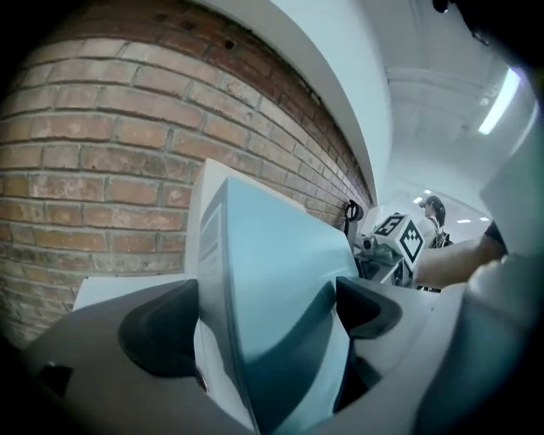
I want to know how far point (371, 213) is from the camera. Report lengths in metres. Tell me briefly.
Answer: The z-distance from the camera to point (371, 213) is 2.169 m.
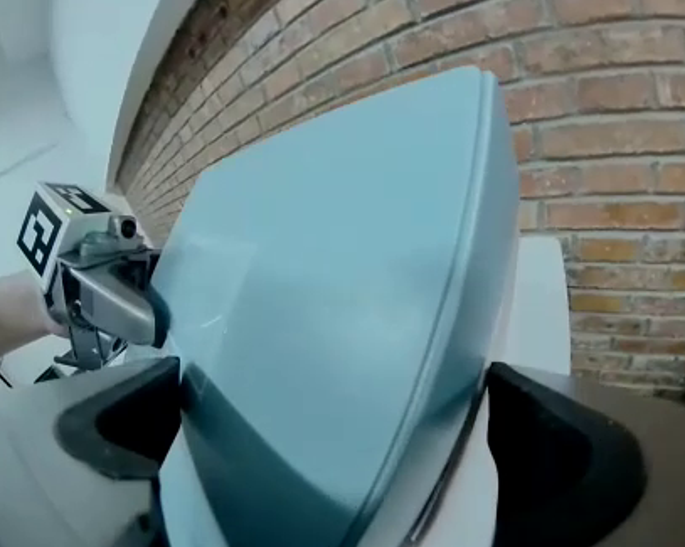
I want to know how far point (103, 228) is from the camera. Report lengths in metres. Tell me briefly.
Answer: The z-distance from the camera to point (103, 228) is 0.168 m.
